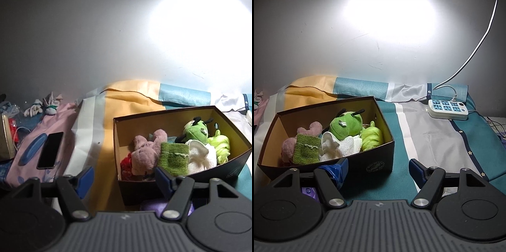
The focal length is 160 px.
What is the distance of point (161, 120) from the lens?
0.441m

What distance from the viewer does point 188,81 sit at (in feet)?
2.024

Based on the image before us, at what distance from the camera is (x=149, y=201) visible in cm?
26.7

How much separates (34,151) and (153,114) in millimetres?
445

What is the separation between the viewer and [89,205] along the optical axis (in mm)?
343

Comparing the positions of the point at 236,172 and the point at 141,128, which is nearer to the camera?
the point at 236,172

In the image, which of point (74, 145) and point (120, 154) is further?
point (120, 154)

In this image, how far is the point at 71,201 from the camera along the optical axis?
2.63 inches

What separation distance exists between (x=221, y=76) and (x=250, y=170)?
43.3cm

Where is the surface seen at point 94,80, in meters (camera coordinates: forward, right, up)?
(0.672, -0.144, 0.206)

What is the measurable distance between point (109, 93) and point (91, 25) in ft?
0.996

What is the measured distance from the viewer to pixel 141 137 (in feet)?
1.475

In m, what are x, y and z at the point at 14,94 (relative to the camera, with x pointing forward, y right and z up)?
(0.755, -0.687, 0.202)

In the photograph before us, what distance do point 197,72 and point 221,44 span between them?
0.175m

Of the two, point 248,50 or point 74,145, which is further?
point 248,50

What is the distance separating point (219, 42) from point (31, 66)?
889mm

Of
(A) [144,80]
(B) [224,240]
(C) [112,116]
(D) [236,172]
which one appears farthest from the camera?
(A) [144,80]

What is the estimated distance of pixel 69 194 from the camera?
0.074m

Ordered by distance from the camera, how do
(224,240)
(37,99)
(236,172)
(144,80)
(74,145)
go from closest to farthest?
(224,240) → (236,172) → (74,145) → (144,80) → (37,99)

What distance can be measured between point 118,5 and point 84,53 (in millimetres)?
254

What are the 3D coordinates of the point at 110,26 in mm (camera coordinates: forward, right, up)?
(526, -62, 399)

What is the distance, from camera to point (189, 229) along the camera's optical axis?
0.047 m

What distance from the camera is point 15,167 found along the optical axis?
0.463 meters
